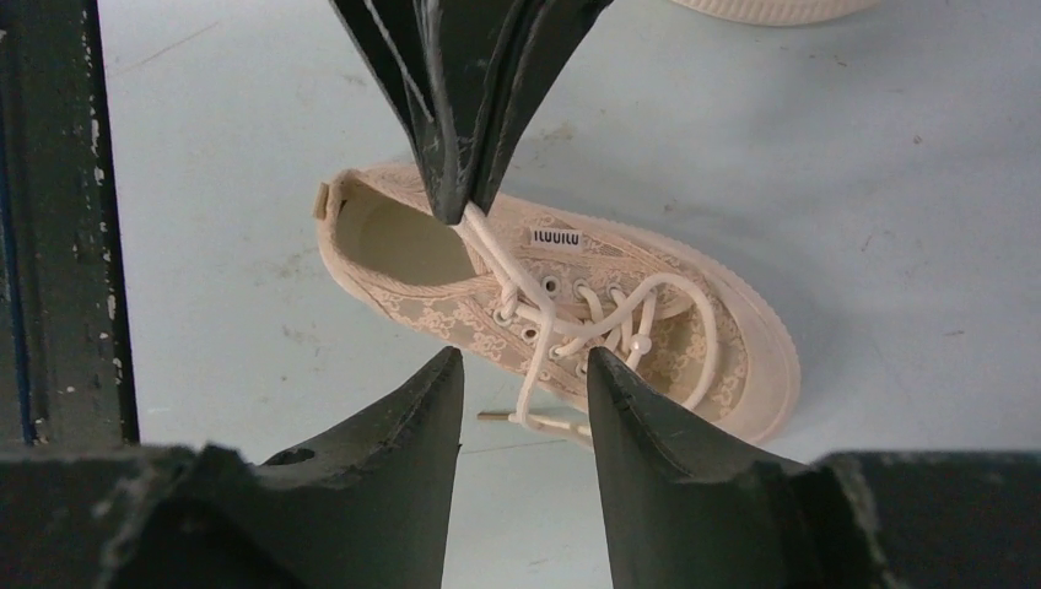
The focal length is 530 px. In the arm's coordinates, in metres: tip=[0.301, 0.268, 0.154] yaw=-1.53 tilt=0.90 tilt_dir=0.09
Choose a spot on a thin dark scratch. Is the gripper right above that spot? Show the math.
Thin dark scratch: pixel (197, 33)
Going straight down, the gripper lands at: (535, 339)
Offset right in the image ≈ -0.200 m
Offset up in the image ≈ 0.175 m
Image right, in the arm's axes = (cos(yaw), sin(yaw)) = (cos(-1.53), sin(-1.53)) = (0.041, -0.999)
Image up, in the arm's axes = (-sin(yaw), cos(yaw)) = (0.999, 0.041)
Move = offset right * image right + offset up * image up = -0.200 * (0.041, -0.999) + 0.175 * (0.999, 0.041) = (0.167, 0.207) m
Target = tip + move = (0.301, 0.268) + (0.167, 0.207) = (0.468, 0.475) m
Length of the move = sqrt(0.167^2 + 0.207^2) = 0.266 m
Lined up (within 0.02 m)? 0.266 >= 0.02, so no
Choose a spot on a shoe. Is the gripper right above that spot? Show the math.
Shoe: pixel (503, 264)
Going straight down, the gripper lands at: (535, 339)
Offset right in the image ≈ -0.007 m
Offset up in the image ≈ 0.028 m
Image right, in the arm's axes = (cos(yaw), sin(yaw)) = (cos(-1.53), sin(-1.53)) = (0.041, -0.999)
Image up, in the arm's axes = (-sin(yaw), cos(yaw)) = (0.999, 0.041)
Move = offset right * image right + offset up * image up = -0.007 * (0.041, -0.999) + 0.028 * (0.999, 0.041) = (0.028, 0.008) m
Target = tip + move = (0.301, 0.268) + (0.028, 0.008) = (0.329, 0.276) m
Length of the move = sqrt(0.028^2 + 0.008^2) = 0.029 m
Lined up (within 0.02 m)? 0.029 >= 0.02, so no
